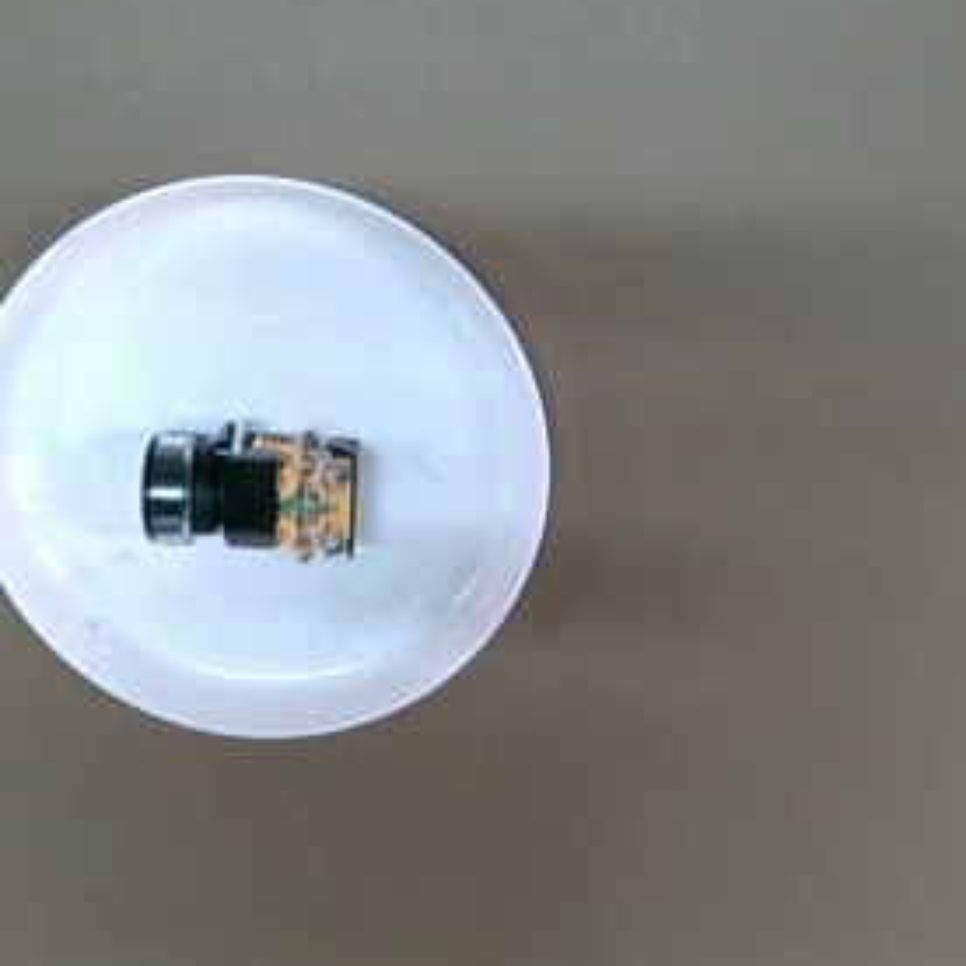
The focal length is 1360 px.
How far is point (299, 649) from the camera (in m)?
0.47
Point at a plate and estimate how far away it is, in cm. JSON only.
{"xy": [274, 302], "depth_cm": 42.6}
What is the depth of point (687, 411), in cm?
44.0
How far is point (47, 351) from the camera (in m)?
0.43
